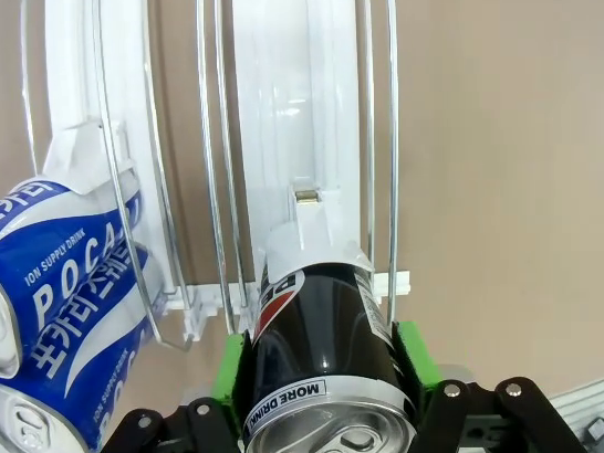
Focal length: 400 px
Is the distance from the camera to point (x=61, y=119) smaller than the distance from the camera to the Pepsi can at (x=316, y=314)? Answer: no
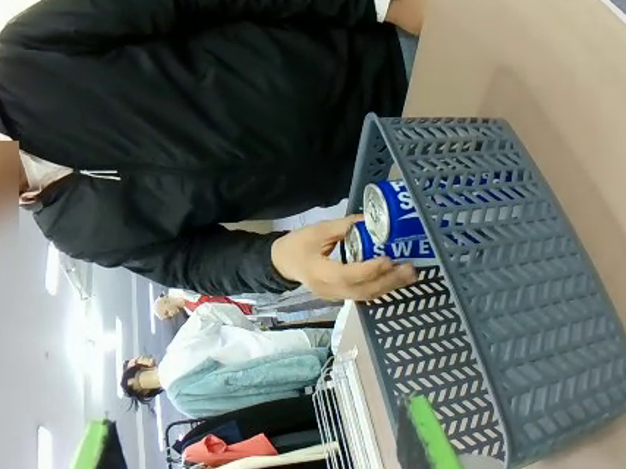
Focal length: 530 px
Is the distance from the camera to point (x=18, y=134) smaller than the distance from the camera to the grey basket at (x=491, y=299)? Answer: no
